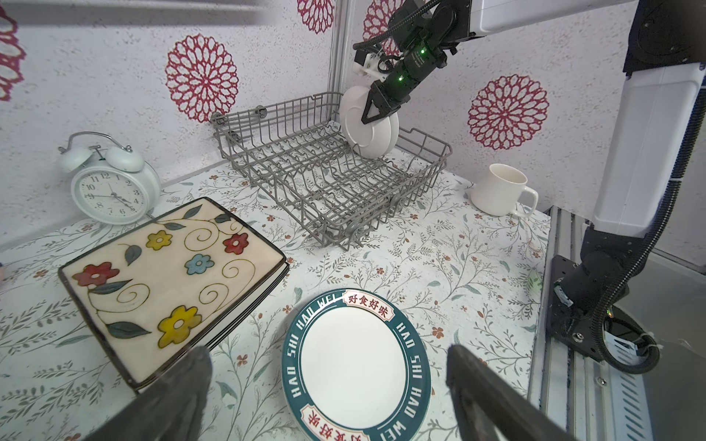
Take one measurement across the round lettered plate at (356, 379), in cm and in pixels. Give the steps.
Physical span ~ 18.2 cm
Opposite edges: (282, 364), (428, 364)
Apparent span = 428 - 282 = 146 px
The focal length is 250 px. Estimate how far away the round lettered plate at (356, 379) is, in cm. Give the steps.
Depth = focal length * physical span / apparent span = 250 * 18.2 / 146 = 31.2 cm
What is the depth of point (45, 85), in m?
0.381
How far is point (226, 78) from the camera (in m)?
0.597
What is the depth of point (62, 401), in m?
0.265
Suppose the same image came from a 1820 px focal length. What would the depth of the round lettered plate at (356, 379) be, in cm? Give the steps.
Depth = focal length * physical span / apparent span = 1820 * 18.2 / 146 = 226.9 cm
